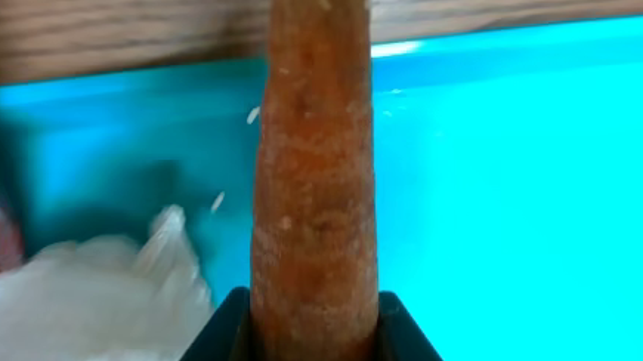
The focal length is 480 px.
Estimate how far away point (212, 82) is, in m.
0.141
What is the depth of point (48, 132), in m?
0.147
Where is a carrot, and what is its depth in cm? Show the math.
Location: (314, 296)
Endpoints: (260, 142), (371, 142)
Size in pixels = 371 - 260 = 111 px
Real size ≈ 1.8 cm
Distance from the camera = focal length * real size / size in pixels = 480 * 1.8 / 111 = 7.8 cm
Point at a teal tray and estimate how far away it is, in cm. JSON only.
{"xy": [580, 139], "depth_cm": 15.9}
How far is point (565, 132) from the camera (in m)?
0.158
